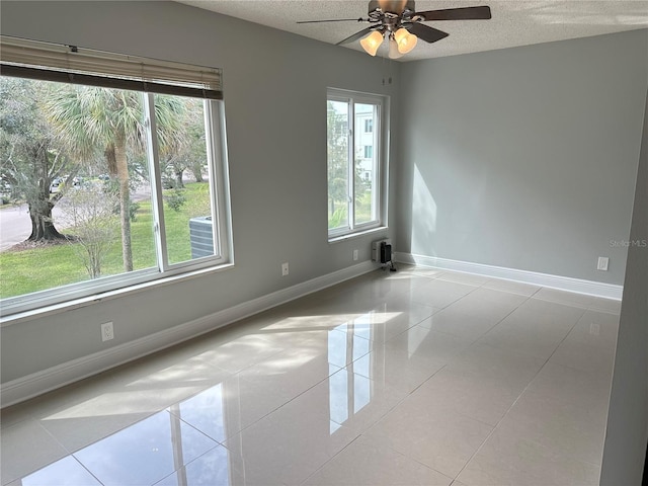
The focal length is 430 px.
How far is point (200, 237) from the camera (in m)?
3.525
